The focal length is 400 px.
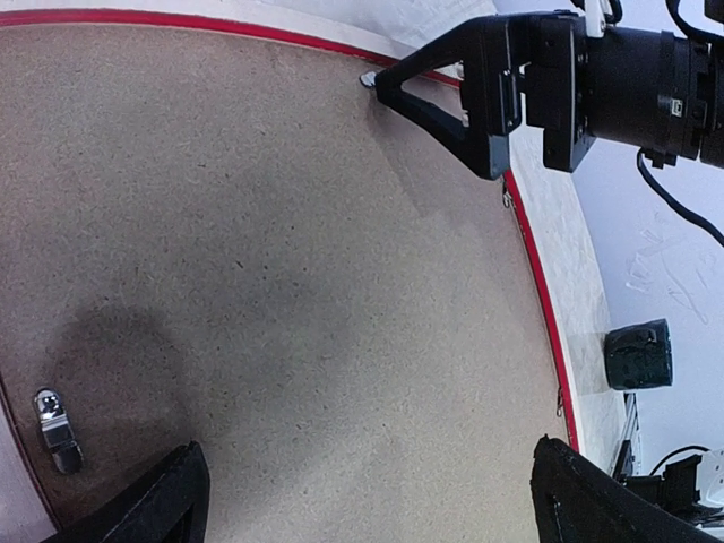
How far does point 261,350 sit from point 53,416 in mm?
67

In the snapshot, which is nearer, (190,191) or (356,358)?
(190,191)

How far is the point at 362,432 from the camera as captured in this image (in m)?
0.143

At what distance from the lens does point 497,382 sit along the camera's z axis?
0.217 m

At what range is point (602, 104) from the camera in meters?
0.141

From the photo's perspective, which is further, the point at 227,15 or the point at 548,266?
the point at 548,266

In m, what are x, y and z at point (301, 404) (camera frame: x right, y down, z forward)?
(-0.021, 0.044, 0.128)

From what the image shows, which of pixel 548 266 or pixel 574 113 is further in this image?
pixel 548 266

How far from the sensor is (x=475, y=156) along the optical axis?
0.158 meters

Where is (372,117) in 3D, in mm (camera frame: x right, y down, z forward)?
(5, -77, 189)

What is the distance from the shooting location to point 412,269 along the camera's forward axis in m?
0.184

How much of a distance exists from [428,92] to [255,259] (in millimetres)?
174

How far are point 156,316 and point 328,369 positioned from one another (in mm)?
63

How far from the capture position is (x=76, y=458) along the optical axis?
0.245ft

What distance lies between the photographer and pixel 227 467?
0.105 m

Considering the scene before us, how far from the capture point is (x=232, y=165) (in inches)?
5.09

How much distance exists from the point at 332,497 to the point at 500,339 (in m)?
0.143
